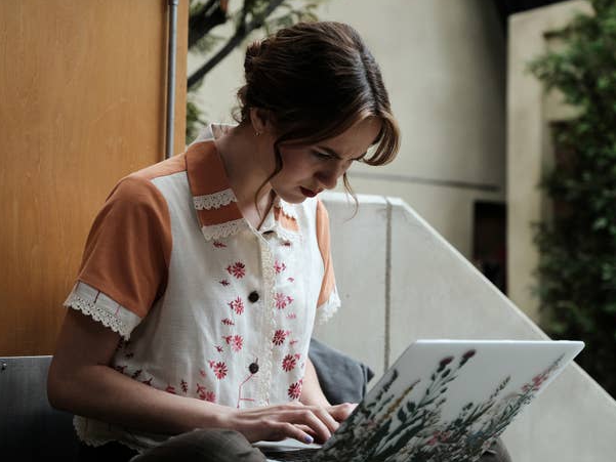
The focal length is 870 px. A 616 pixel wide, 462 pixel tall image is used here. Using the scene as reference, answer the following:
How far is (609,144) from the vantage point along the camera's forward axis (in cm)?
613

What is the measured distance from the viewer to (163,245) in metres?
1.50

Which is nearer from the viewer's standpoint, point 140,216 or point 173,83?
point 140,216

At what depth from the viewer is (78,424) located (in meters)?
1.58

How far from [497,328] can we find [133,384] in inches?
66.8

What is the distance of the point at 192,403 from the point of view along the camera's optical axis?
1410mm

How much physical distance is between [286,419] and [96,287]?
38 centimetres

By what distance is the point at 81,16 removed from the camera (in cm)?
190

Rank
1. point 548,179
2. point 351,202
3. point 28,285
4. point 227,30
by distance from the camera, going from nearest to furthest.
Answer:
point 28,285 → point 351,202 → point 227,30 → point 548,179

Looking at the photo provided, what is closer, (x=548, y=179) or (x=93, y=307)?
(x=93, y=307)

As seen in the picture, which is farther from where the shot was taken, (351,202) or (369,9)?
(369,9)

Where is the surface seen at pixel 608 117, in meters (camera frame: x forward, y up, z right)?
(6.11, 0.80, 2.11)

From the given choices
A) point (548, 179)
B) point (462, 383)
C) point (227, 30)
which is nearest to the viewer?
point (462, 383)

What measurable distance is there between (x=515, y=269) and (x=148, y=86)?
545 centimetres

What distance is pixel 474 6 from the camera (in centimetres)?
794

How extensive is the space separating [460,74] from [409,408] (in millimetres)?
6810

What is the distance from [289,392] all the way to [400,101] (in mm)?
5768

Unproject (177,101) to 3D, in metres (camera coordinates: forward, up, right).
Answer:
(2.04, 0.30, -0.31)

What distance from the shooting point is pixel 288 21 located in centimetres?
320

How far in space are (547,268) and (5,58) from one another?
5.32 metres

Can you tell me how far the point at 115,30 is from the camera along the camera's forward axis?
1.95 m

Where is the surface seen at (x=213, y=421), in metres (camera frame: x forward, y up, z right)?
(1.37, -0.30, -0.15)

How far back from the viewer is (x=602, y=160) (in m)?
6.10
